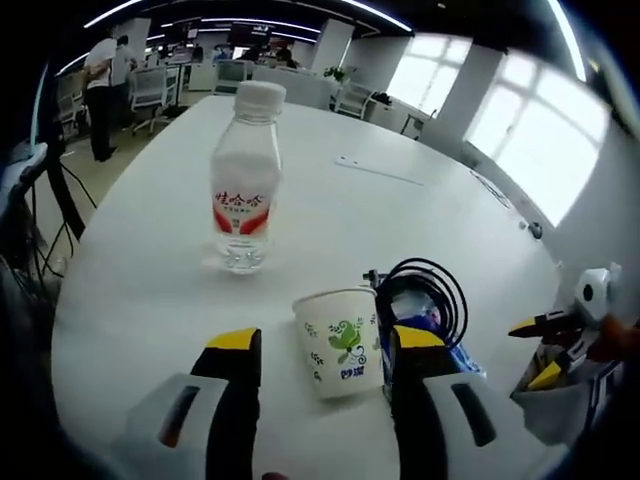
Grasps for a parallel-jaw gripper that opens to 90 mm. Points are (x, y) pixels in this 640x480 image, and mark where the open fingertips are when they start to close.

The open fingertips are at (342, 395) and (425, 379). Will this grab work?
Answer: No

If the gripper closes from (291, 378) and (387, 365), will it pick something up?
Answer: Yes

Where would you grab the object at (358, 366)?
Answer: [[285, 354], [382, 342]]

